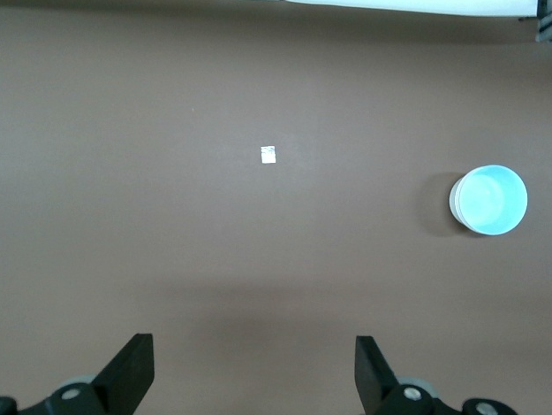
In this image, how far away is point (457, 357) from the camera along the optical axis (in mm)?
631

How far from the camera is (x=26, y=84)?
626 mm

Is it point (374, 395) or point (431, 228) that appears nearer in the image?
point (374, 395)

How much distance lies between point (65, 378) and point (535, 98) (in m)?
1.015

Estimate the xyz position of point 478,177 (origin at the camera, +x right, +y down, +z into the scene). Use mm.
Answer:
(365, -54, 613)

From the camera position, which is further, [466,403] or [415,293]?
[415,293]

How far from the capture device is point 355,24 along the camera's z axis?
63.1cm

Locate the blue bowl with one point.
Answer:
(493, 198)

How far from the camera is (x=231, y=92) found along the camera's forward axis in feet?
2.061

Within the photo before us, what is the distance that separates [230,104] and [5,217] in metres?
0.461

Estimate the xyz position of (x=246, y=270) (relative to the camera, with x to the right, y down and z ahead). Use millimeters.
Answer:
(-53, 115, 628)

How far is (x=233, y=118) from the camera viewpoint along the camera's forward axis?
0.628 m

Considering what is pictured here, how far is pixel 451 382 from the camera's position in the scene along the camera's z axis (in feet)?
2.068

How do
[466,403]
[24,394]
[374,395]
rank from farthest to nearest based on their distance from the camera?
[24,394] > [374,395] > [466,403]

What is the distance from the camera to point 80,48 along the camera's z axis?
2.055 ft

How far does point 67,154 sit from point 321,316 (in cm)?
55.3

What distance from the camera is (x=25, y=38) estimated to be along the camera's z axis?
62.6cm

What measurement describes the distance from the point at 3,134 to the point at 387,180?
0.708m

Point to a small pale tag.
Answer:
(268, 155)
